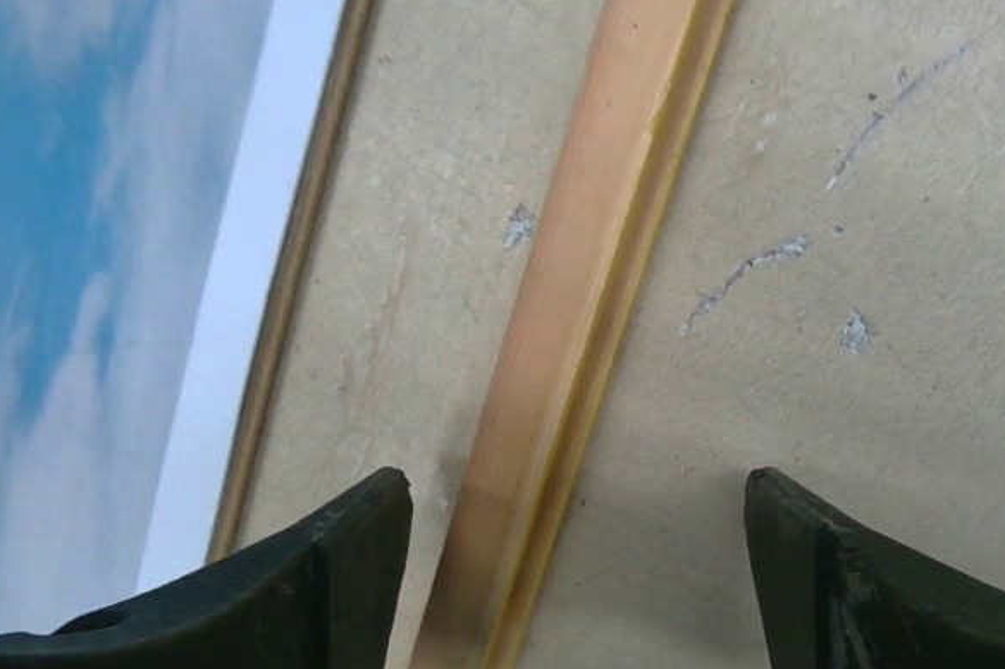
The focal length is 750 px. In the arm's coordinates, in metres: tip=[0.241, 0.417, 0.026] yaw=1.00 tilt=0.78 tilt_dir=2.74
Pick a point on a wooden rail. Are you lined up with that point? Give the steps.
Wooden rail: at (582, 294)
Going straight down, the gripper lands at: (585, 473)
Gap right in the picture ≈ 0.001 m
Gap up in the picture ≈ 0.037 m
Picture right, in the arm's axes = (cos(yaw), sin(yaw)) = (cos(1.00), sin(1.00)) = (0.540, 0.841)
Picture up, in the arm's axes = (-sin(yaw), cos(yaw)) = (-0.841, 0.540)
Move = gap right × picture right + gap up × picture up = 0.001 × (0.540, 0.841) + 0.037 × (-0.841, 0.540) = (-0.031, 0.021) m
Target = tip + move = (0.241, 0.417) + (-0.031, 0.021) = (0.210, 0.438) m
Distance to move = √((-0.031)² + 0.021²) = 0.037 m
Lined up (within 0.02 m)? 0.037 ≥ 0.02, so no
